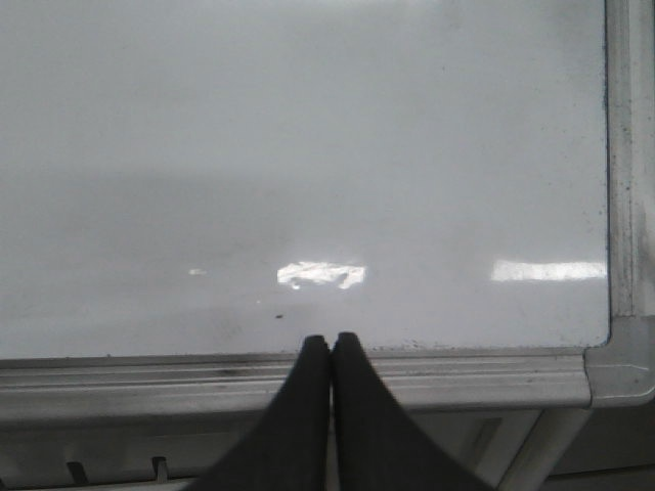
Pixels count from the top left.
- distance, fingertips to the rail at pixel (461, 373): 7.0 cm
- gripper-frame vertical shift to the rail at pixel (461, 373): down: 3.3 cm
